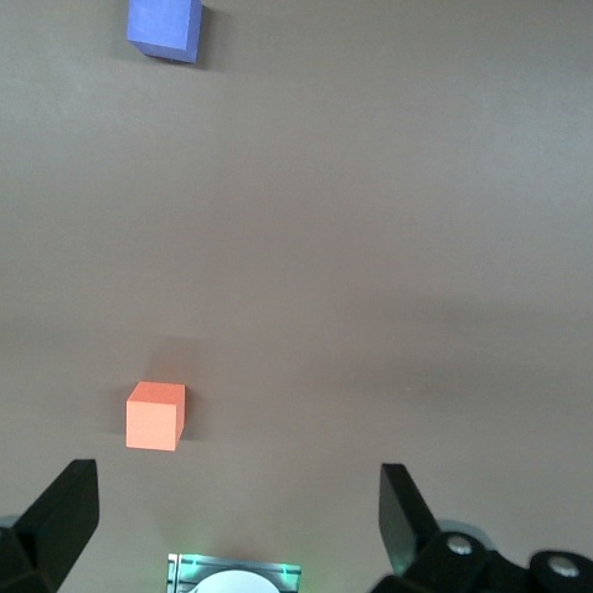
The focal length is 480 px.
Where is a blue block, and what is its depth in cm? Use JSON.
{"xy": [163, 22], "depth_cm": 46.6}
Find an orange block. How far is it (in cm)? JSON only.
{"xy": [154, 406], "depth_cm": 57.1}
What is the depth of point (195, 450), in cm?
65.2
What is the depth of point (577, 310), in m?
0.603
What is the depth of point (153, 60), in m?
0.530
